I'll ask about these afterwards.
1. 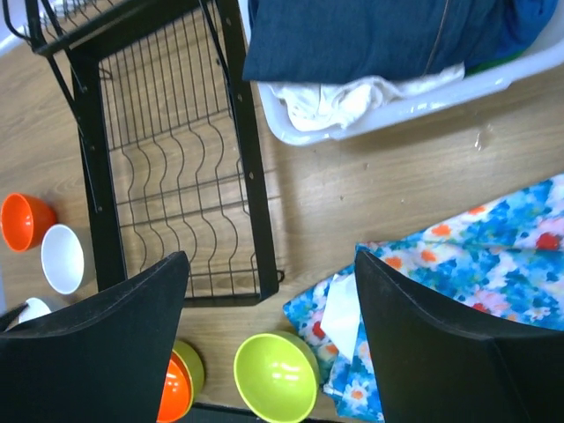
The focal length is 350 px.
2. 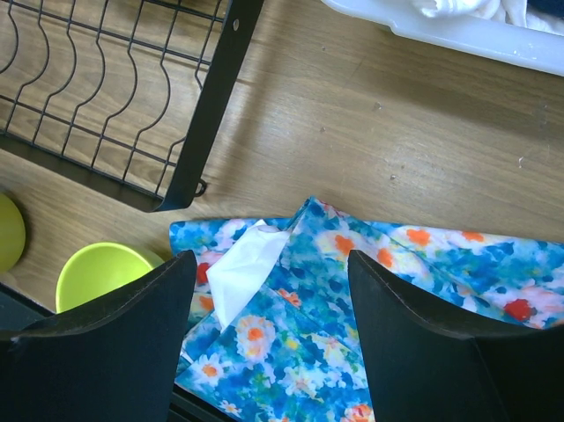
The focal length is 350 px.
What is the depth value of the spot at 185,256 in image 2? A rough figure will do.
about 0.14 metres

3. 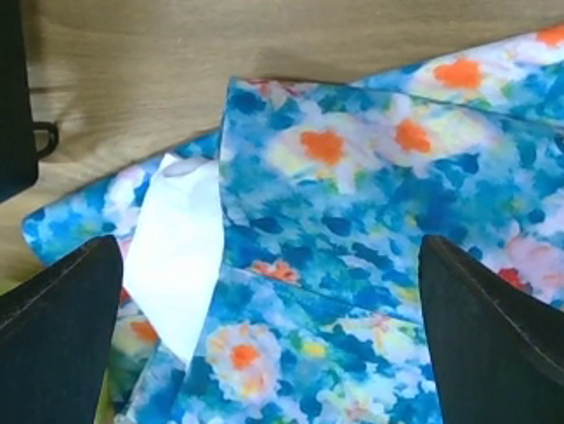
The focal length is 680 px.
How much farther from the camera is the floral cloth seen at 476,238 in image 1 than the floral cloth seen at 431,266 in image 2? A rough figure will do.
0.08 metres

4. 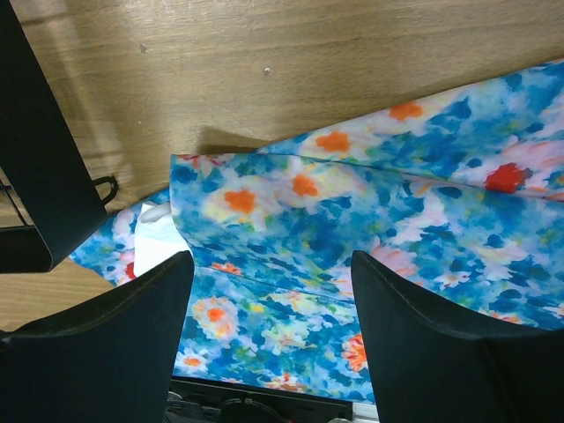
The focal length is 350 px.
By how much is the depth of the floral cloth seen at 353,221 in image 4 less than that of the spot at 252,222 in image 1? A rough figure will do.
0.21 metres

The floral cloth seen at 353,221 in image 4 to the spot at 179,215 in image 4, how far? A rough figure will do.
about 0.10 metres

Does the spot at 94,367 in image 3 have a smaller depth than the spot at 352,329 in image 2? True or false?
true

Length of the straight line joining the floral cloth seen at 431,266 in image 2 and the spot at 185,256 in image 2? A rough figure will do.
about 0.21 metres

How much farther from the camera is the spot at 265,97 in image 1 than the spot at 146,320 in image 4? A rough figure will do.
0.25 metres

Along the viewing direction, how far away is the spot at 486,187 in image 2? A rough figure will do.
about 0.27 metres

